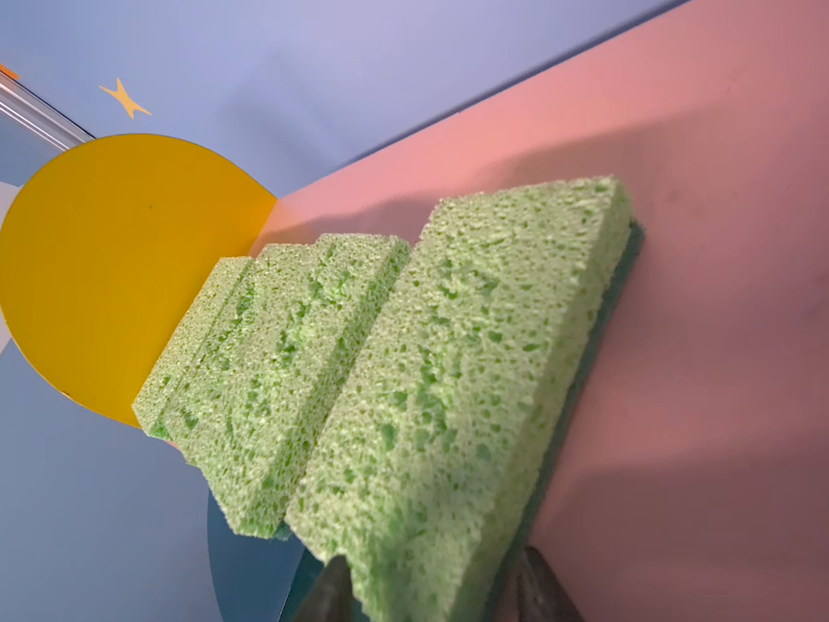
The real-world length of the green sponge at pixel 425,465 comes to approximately 4.6 inches.
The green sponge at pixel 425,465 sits 4.4 inches from the camera.
